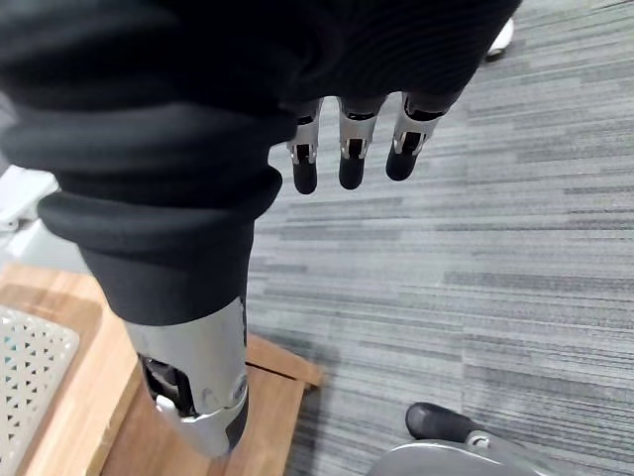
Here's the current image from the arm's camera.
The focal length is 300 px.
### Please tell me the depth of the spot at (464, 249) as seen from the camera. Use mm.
Roughly 684 mm.

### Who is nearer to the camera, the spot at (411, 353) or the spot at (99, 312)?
The spot at (99, 312).

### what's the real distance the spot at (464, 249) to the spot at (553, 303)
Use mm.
Roughly 192 mm.

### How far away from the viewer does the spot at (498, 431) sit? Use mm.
Roughly 523 mm.

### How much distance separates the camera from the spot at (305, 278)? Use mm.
Roughly 800 mm.

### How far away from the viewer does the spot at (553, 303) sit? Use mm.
Roughly 577 mm.

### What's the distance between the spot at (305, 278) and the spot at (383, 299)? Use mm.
Roughly 215 mm.

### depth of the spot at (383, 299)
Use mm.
Roughly 696 mm.

